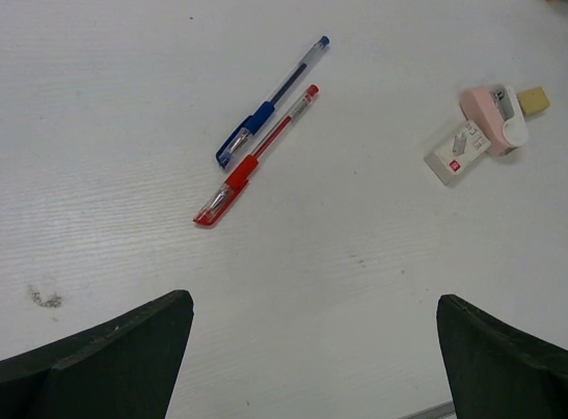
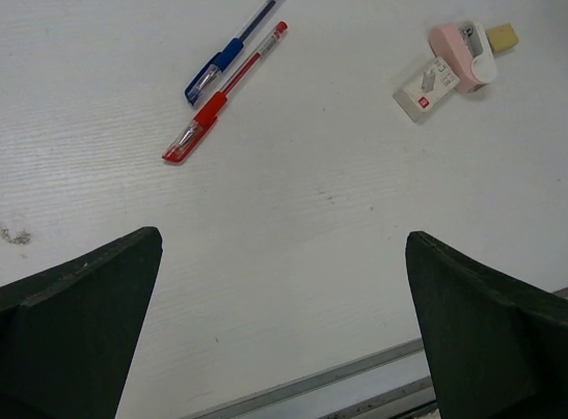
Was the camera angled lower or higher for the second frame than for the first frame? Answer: lower
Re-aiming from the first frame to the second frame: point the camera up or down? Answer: down
